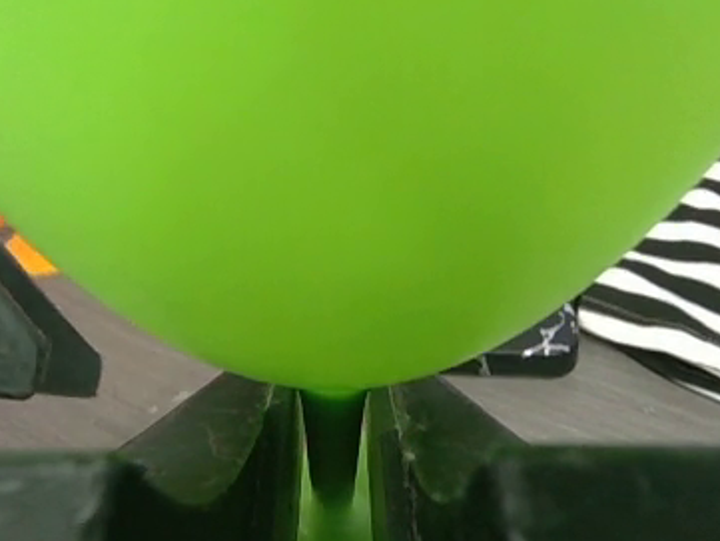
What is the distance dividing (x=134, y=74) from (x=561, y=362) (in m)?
0.403

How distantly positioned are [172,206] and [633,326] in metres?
0.413

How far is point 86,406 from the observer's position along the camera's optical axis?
1.512 feet

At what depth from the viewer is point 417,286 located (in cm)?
6.8

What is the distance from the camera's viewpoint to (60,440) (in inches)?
17.51

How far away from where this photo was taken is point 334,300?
69 mm

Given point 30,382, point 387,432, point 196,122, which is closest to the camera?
point 196,122

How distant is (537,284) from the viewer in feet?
0.233

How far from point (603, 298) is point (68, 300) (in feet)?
1.149

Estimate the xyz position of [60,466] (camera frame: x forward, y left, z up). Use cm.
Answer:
(3.5, 1.3, -0.9)

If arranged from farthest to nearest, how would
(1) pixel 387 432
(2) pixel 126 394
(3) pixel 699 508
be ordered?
(2) pixel 126 394 → (1) pixel 387 432 → (3) pixel 699 508

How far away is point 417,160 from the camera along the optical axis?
0.186 feet

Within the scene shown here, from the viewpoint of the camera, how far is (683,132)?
0.060m

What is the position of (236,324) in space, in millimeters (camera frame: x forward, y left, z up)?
(73, 11, -5)

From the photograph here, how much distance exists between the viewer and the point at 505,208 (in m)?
0.061

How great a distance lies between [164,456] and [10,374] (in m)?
0.094

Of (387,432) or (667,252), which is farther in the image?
(667,252)

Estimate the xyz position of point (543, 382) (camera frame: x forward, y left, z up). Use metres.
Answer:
(0.435, -0.101, -0.061)

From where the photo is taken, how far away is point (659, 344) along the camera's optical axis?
1.392 ft

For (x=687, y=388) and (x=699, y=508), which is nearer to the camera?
(x=699, y=508)

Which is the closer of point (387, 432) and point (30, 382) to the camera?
point (387, 432)

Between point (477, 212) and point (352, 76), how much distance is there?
1.6cm

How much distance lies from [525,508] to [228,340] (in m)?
0.045
